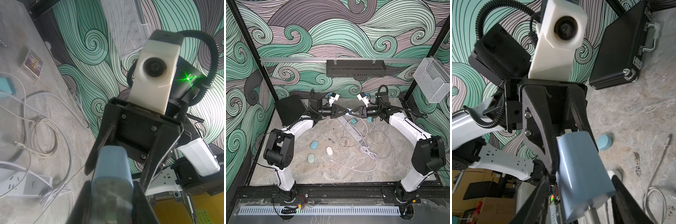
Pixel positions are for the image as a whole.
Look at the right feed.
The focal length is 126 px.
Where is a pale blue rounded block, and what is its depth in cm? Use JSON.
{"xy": [580, 167], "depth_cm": 7.9}
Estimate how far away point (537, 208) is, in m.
0.067
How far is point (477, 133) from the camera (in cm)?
29.5
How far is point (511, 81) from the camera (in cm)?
14.0
